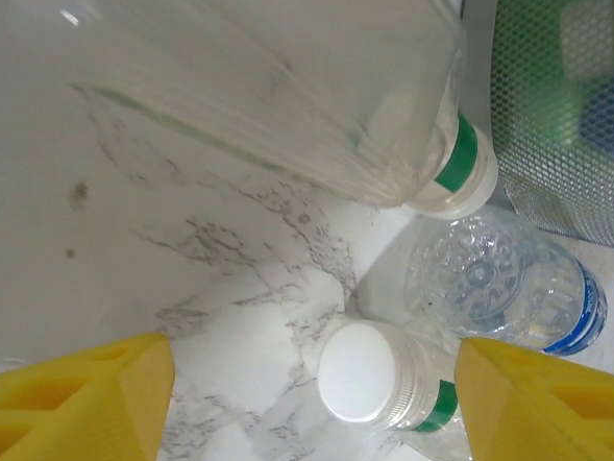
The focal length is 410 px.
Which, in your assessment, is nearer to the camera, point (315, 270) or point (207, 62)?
point (207, 62)

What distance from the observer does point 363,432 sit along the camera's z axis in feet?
0.714

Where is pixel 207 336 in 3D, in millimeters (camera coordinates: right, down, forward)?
(-35, 37, 144)

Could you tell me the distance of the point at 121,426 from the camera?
7.4 centimetres

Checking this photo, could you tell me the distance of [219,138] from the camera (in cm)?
13.0

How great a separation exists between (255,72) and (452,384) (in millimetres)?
144

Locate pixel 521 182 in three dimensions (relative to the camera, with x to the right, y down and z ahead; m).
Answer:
(0.108, -0.024, 0.203)

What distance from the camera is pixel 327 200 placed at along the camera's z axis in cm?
16.4

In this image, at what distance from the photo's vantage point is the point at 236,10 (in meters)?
0.124

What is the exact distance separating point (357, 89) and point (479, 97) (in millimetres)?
70

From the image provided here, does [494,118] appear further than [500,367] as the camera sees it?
Yes

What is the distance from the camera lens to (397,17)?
165mm

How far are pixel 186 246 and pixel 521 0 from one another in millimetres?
167

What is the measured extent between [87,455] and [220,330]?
8.3 centimetres

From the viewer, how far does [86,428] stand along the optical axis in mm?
63

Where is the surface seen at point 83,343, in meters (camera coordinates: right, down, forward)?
(-0.065, 0.033, 0.118)

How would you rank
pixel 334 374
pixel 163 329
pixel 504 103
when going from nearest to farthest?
1. pixel 163 329
2. pixel 334 374
3. pixel 504 103

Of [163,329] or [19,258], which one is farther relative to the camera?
[163,329]

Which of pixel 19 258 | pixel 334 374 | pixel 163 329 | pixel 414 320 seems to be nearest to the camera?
pixel 19 258

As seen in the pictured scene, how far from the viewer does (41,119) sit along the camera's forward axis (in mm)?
100

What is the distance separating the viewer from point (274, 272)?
156 millimetres

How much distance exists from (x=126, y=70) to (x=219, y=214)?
50 mm

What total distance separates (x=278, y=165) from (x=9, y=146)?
78mm
